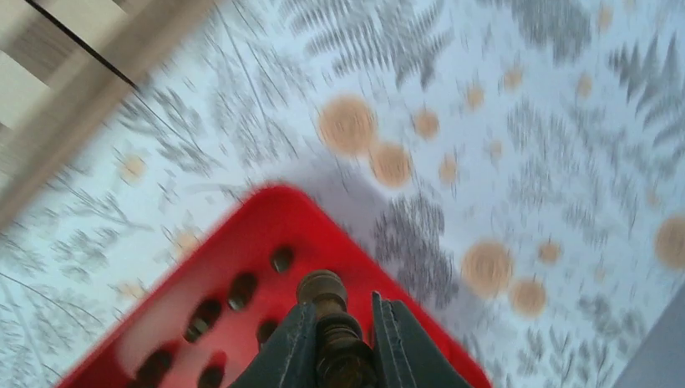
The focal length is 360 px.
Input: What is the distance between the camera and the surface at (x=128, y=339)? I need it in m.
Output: roughly 0.220 metres
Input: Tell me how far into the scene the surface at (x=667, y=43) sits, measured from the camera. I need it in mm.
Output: roughly 292 millimetres
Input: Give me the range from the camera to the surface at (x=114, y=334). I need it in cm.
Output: roughly 21.5 centimetres
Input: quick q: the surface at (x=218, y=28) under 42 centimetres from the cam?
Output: yes
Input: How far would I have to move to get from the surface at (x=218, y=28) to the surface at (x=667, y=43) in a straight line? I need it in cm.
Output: roughly 35.3 centimetres
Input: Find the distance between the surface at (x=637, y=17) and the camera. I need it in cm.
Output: roughly 28.7 centimetres
